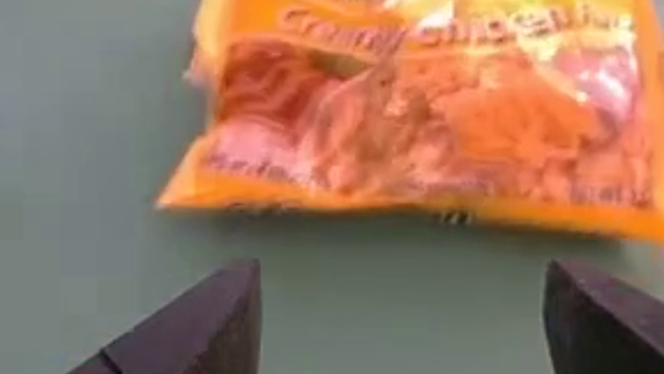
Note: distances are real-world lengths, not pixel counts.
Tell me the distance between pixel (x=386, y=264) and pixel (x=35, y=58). 14.9 centimeters
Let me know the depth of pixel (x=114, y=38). 28.2 centimeters
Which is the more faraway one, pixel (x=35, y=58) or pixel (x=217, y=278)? pixel (x=35, y=58)
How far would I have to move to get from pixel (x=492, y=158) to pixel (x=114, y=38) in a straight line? 15.5 centimeters
